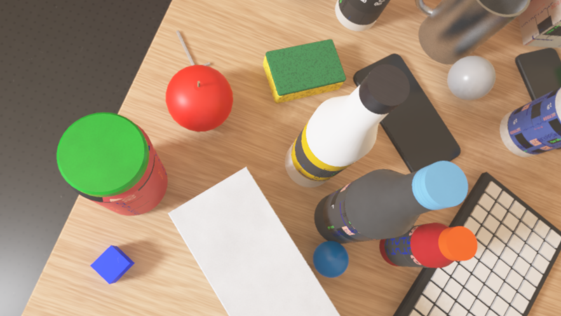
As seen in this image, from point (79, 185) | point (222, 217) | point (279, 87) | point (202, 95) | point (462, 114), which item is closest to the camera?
point (79, 185)

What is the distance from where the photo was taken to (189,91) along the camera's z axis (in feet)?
1.37

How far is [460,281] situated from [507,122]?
22.0cm

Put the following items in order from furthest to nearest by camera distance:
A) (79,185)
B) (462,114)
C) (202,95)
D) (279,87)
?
(462,114) → (279,87) → (202,95) → (79,185)

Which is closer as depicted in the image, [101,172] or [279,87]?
[101,172]

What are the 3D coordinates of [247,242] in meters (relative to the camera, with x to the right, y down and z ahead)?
(-0.030, 0.076, 0.365)

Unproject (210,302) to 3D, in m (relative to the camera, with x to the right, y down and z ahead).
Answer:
(-0.075, 0.156, 0.436)

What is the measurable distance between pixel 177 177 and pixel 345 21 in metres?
0.30

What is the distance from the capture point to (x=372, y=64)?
531 mm

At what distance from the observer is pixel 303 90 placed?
1.588 ft

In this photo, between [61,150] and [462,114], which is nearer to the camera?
[61,150]

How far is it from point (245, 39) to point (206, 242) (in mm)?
277

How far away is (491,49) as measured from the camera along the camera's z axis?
1.896ft

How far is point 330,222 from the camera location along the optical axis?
417mm

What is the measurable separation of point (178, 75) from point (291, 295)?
24.9 cm

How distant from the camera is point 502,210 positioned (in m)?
0.50

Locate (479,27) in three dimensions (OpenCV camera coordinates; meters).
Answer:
(0.232, -0.153, 0.473)

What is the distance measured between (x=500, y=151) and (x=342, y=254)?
0.27m

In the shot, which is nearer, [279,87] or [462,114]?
[279,87]

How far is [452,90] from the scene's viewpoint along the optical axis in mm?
528

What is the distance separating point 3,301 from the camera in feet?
3.28

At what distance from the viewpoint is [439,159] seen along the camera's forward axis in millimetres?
513

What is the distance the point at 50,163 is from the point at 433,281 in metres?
1.03
